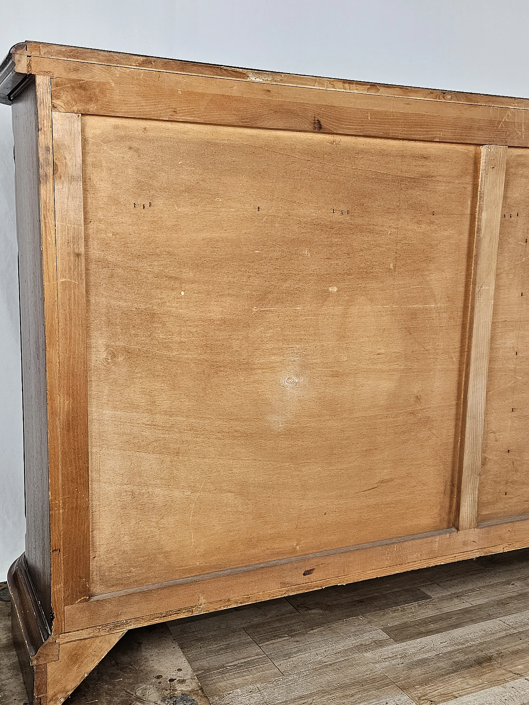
The spot at (359,496) is how far from the camera?
A) 1.79 meters
B) 0.84 meters
-> A)
how far away is the vertical wooden batten @ (70,356) from the camera in this shot
A) 1.55 meters
B) 3.09 meters
C) 2.19 meters
D) 4.35 meters
-> A)
Pick the nearer of the plywood back panel @ (269,342) and the spot at (274,38).
A) the plywood back panel @ (269,342)
B) the spot at (274,38)
-> A)
How far from the camera would you say the spot at (453,306) is?
A) 0.39 meters
B) 0.84 meters
C) 3.87 meters
D) 1.81 meters
-> D)
Give me the depth of the spot at (94,196).
A) 5.54 meters
B) 1.54 meters
C) 0.81 meters
D) 2.92 meters
-> B)
Distance from the vertical wooden batten @ (70,356) to the spot at (94,196)?
A) 0.52 meters
B) 0.16 meters
C) 0.24 meters
D) 0.35 meters
-> C)
If I drew a straight line from the plywood back panel @ (269,342) to the spot at (453,306), how long would it be?
A) 0.69 meters
B) 0.35 meters
-> B)
I need the actual distance from the spot at (274,38) to the spot at (359,496), not the on-screen one.
A) 1.69 meters
B) 0.98 meters
-> B)
